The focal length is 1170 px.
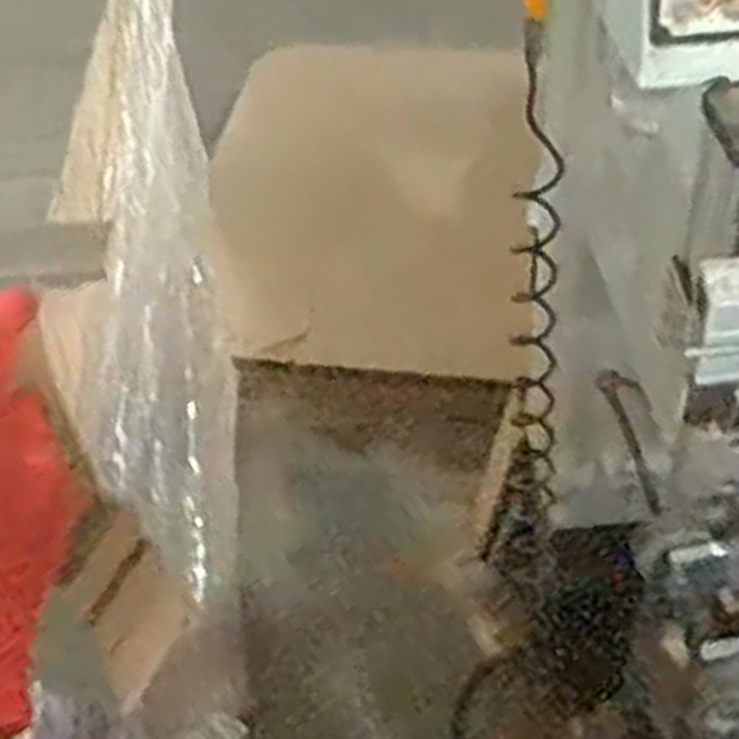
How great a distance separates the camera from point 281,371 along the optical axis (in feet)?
6.84

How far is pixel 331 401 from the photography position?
2062 millimetres

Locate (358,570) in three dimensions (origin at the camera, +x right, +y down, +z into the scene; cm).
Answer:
(-1.8, 33.7, 201.1)

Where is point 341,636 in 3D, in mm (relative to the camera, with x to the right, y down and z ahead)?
(-46, 441, 1985)

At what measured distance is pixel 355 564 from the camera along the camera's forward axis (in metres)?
2.01

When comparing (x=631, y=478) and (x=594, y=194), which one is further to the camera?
(x=631, y=478)

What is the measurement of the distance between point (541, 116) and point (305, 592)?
38.87 inches

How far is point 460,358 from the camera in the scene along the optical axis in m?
2.48

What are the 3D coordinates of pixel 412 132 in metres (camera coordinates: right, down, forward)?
(0.086, -0.472, 2.291)

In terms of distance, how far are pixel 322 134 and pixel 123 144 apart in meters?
1.22

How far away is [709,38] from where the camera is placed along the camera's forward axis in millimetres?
703

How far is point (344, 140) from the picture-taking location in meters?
2.37

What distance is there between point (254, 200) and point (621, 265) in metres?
1.48

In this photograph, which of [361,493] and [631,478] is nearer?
[631,478]

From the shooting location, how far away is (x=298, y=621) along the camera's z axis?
1.98 m

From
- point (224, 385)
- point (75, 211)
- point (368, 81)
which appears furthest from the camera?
point (368, 81)

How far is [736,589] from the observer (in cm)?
88.8

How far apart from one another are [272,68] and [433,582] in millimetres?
1074

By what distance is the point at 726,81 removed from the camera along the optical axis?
719 mm

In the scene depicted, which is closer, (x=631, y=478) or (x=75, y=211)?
(x=75, y=211)

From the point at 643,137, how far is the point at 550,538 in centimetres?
76.2

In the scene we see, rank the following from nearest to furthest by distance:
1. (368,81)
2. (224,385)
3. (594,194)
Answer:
(594,194) → (224,385) → (368,81)

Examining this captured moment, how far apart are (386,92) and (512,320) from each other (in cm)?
53.2
